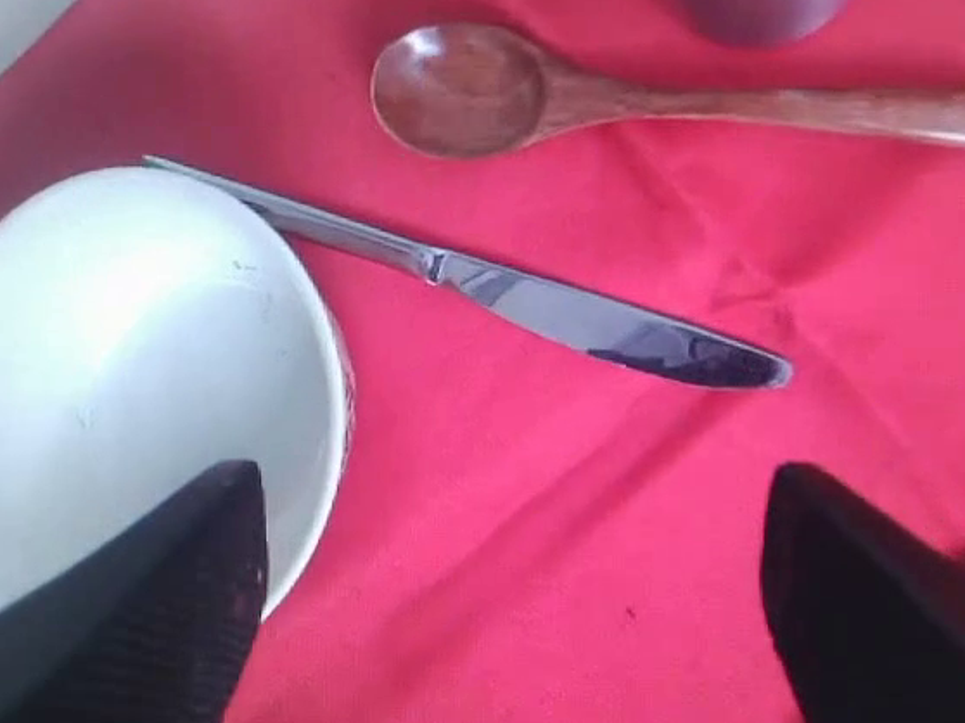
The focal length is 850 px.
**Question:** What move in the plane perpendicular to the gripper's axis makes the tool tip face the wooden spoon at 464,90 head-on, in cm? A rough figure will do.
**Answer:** Centering the claw on the wooden spoon at 464,90 means moving it 1 centimetre left and 4 centimetres up.

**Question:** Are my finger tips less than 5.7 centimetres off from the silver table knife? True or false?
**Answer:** False

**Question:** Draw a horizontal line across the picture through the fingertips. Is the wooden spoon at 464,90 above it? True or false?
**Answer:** True.

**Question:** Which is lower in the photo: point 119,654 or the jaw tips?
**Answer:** In the photo, point 119,654 appears lower than the jaw tips.

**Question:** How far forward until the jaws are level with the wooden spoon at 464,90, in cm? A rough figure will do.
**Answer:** The wooden spoon at 464,90 lies ahead of the gripper tips, along the gripper axis, by 15 centimetres.

